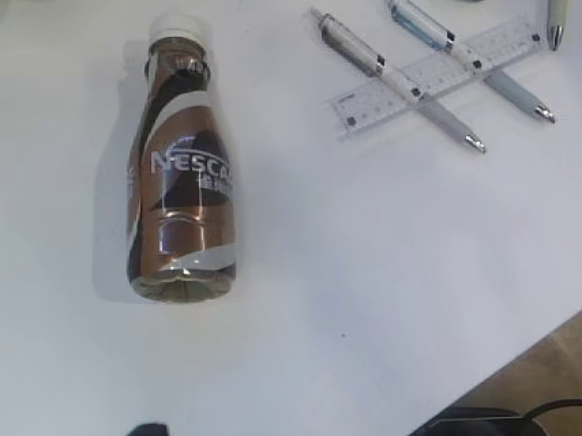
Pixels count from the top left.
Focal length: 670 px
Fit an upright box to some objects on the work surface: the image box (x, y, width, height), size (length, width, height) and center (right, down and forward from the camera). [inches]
brown Nescafe bottle: [128, 15, 108, 287], [6.4, 2.1, 2.2], [-2.5, -1.3, 15.3] in

